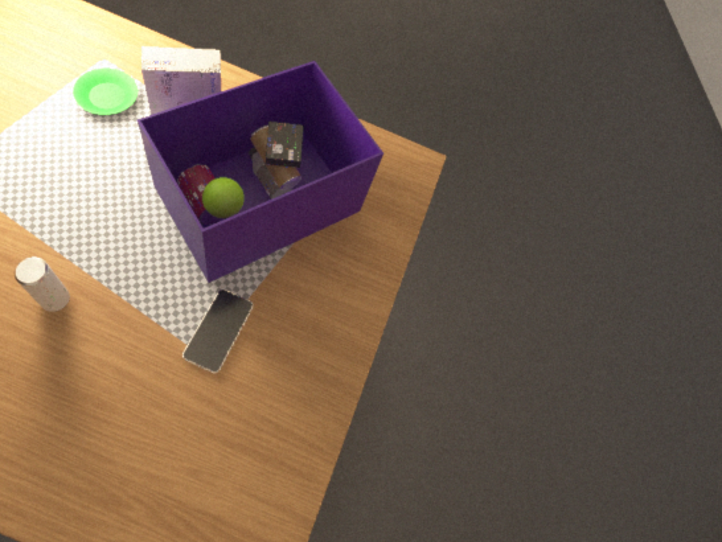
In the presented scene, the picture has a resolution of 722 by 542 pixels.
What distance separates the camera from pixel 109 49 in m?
1.229

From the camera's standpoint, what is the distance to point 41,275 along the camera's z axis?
843mm

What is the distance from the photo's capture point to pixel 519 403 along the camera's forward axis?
6.801 ft

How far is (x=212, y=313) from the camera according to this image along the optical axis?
1.008 metres

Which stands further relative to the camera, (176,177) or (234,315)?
(176,177)

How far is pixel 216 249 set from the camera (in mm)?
928

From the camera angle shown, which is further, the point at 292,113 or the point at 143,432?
the point at 292,113

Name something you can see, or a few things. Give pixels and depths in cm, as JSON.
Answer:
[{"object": "phone", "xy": [217, 331], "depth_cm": 99.6}, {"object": "can", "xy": [41, 283], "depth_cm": 84.7}, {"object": "plate", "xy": [105, 90], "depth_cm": 117.3}, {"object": "box", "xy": [284, 144], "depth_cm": 103.8}]

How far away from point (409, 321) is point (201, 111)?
1344 mm

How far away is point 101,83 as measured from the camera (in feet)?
3.864

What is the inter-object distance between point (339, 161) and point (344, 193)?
13.9 centimetres

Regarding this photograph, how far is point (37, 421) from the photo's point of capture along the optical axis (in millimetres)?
873

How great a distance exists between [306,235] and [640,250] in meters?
2.023

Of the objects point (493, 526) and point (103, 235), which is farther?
point (493, 526)

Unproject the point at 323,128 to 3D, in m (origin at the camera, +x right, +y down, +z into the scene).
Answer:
(-0.086, -0.321, 1.149)

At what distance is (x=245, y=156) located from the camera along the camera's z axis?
1181 millimetres

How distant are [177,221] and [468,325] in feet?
4.724

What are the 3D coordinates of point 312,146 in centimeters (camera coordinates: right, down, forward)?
(-11.8, -30.3, 123.4)
